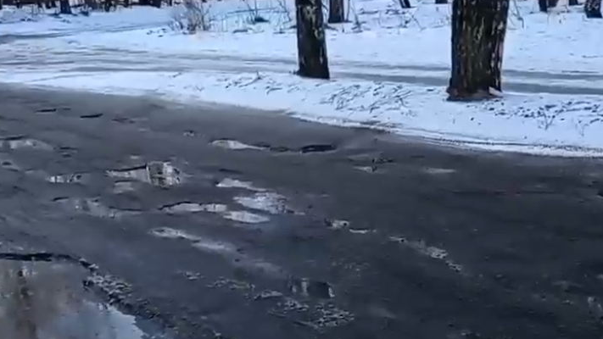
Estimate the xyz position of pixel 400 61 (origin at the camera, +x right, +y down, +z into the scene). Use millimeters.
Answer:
(1927, -2101, 17736)

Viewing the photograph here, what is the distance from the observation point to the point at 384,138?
1088 centimetres

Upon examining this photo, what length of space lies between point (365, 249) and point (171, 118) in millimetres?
6842

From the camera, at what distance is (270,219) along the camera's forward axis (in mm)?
7379

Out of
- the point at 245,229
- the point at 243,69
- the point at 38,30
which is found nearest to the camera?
the point at 245,229

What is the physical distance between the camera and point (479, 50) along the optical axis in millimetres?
11791

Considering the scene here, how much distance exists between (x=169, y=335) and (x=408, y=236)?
92.1 inches

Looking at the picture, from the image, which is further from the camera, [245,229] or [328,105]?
[328,105]

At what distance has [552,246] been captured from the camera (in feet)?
21.1

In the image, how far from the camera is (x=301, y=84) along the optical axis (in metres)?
14.4

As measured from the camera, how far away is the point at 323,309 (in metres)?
5.37

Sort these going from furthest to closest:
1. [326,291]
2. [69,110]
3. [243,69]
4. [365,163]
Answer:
[243,69] > [69,110] > [365,163] > [326,291]

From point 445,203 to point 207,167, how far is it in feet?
9.32

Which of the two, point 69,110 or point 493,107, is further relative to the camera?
point 69,110

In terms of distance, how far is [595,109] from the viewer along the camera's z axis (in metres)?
11.0

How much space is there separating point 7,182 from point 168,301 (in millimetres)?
3940

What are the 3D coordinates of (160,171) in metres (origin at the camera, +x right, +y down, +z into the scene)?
(-1.43, 0.02, 9.31)

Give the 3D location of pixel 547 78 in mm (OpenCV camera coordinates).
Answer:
(3828, -1420, 14240)

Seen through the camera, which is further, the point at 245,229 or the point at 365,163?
the point at 365,163

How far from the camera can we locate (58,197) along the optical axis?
8.23 metres

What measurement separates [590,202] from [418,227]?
1607mm

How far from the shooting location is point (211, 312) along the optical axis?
17.6ft

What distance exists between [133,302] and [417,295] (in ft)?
5.60
